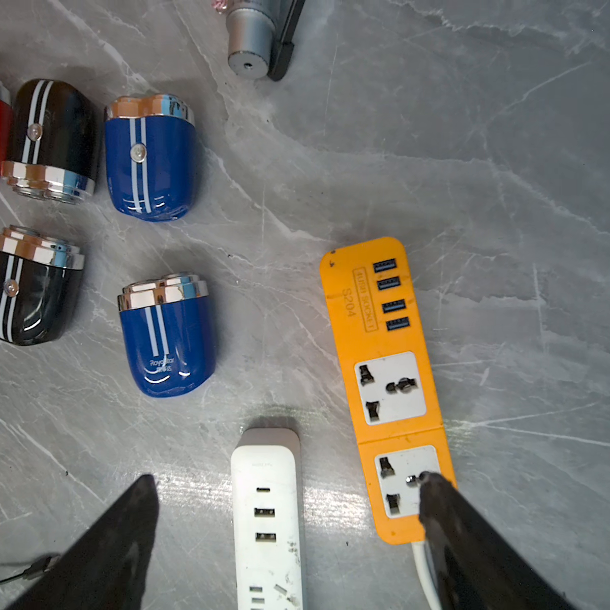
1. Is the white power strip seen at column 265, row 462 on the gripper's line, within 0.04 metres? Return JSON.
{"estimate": false}
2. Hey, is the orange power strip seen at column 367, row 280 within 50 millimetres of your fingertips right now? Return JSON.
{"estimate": false}
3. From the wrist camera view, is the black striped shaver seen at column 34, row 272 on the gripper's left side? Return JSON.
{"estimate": true}
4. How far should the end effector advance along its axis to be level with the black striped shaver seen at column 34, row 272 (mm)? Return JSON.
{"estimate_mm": 136}
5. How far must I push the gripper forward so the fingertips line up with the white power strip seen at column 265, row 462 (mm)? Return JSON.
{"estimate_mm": 80}
